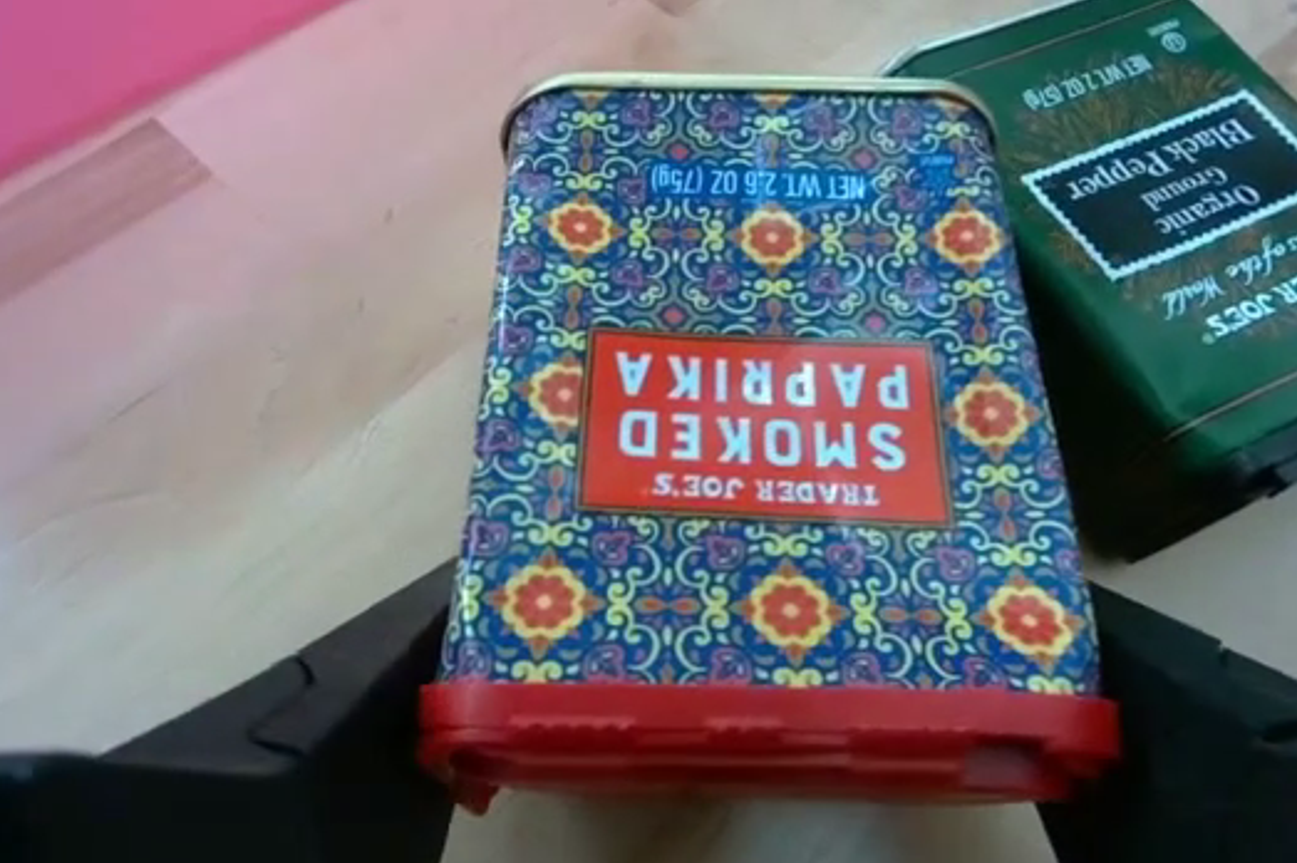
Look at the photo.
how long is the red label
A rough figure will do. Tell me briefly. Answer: Probably 4 cm.
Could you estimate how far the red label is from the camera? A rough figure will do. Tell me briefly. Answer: I'd say 8 cm.
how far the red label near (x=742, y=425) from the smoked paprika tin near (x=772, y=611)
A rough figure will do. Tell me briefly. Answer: Somewhere around 2 cm.
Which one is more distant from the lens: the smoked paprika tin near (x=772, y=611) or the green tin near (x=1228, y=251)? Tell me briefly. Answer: The green tin, by depth.
